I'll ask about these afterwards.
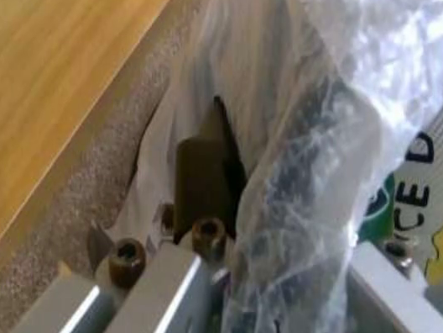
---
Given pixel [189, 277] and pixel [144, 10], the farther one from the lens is pixel [144, 10].
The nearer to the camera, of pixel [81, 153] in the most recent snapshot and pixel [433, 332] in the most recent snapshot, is pixel [433, 332] in the most recent snapshot.
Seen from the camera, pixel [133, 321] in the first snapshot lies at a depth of 0.080m.
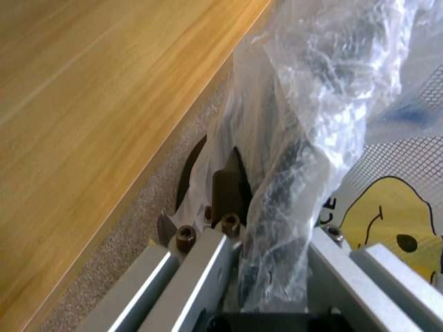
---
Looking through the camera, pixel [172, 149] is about 0.378m away.
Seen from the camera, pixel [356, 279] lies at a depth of 0.072m.
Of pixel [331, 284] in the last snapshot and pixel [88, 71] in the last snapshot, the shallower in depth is pixel [331, 284] in the last snapshot.
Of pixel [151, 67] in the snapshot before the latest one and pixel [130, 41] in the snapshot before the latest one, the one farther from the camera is pixel [151, 67] in the snapshot before the latest one.
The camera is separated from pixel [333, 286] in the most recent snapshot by 0.076m.
